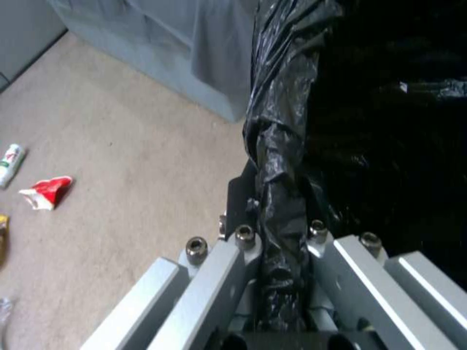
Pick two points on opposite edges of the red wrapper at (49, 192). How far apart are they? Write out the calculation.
Physical size: about 9.0 cm
Opposite edges: (43, 179), (55, 206)
Apparent size = sqrt((55 - 43)^2 + (206 - 179)^2) = 30 px
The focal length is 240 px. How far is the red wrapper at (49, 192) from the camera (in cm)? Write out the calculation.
Depth = focal length * physical size / apparent size = 240 * 9.0 / 30 = 72.0 cm
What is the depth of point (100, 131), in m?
0.835
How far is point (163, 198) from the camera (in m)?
0.604
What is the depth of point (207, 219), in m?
0.532
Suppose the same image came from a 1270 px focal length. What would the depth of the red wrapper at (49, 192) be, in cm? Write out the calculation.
Depth = focal length * physical size / apparent size = 1270 * 9.0 / 30 = 381.0 cm
